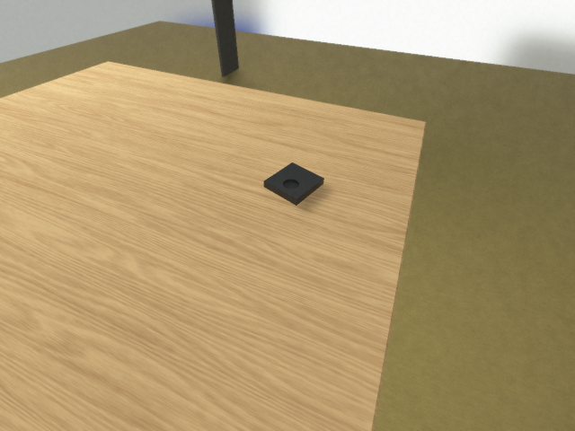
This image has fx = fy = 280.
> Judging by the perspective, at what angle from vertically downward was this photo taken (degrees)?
45°.
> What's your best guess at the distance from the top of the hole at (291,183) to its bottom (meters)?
0.005 m.
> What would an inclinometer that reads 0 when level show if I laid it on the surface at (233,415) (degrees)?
0°.
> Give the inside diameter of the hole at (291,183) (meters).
0.022 m.
